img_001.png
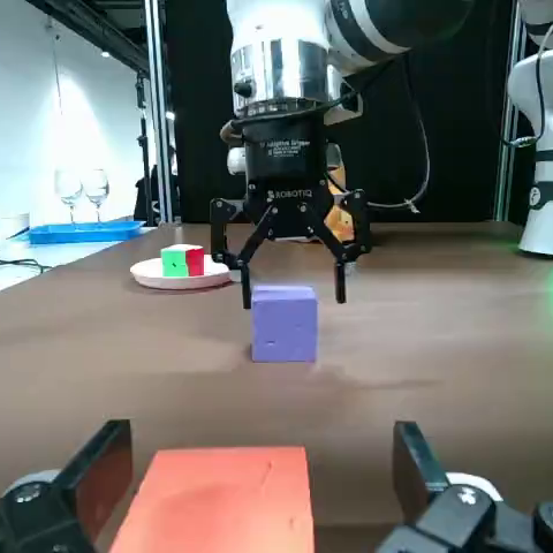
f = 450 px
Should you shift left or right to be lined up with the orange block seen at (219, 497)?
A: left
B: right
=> A
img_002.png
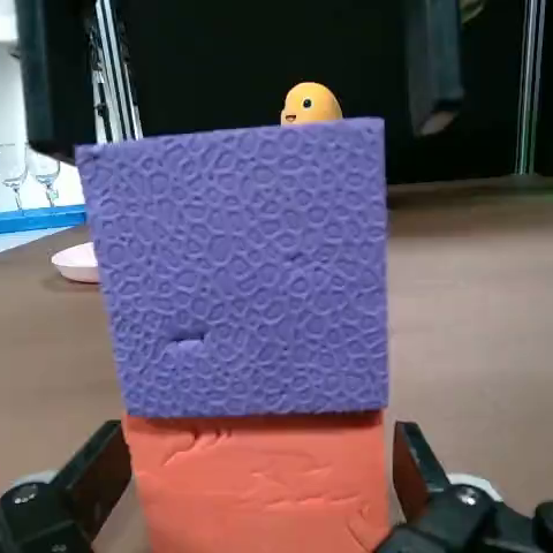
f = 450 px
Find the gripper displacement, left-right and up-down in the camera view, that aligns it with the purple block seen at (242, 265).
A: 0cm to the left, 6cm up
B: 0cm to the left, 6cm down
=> A
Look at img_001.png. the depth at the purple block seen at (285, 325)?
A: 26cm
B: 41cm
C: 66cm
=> B
